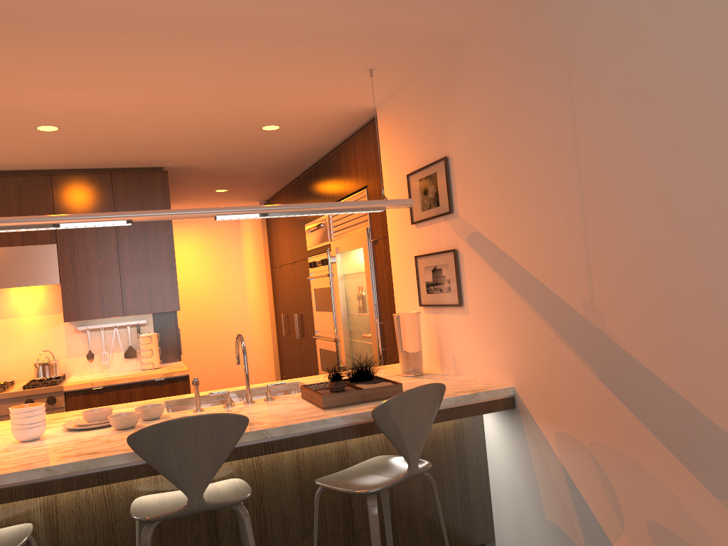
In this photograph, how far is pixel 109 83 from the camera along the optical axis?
3.22 metres

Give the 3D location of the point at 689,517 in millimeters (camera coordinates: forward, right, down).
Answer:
(2014, 1041, 780)

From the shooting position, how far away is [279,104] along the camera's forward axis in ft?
12.6

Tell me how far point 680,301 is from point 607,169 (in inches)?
21.0

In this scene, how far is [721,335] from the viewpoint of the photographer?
1.85 m

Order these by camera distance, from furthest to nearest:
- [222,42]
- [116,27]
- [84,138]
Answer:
[84,138]
[222,42]
[116,27]

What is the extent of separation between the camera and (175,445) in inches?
86.8

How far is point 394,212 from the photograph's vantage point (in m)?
4.00

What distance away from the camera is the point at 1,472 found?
2198 mm

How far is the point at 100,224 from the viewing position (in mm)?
2849

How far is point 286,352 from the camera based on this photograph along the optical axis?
24.2ft

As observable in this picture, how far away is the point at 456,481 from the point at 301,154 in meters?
3.18

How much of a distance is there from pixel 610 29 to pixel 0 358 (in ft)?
16.4

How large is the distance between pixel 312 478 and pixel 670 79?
2134 mm

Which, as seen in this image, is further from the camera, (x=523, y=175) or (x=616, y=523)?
(x=523, y=175)

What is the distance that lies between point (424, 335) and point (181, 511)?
6.09 ft

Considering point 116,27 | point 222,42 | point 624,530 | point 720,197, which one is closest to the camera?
point 720,197

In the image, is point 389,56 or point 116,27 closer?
point 116,27

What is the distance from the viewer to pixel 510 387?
2891mm

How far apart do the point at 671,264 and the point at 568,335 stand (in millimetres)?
597

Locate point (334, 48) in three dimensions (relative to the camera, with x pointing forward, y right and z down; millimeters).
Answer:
(3039, -142, -1081)

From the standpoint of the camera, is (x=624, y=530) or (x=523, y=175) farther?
(x=523, y=175)

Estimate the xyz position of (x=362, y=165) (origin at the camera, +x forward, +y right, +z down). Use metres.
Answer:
(4.56, -0.01, -0.78)
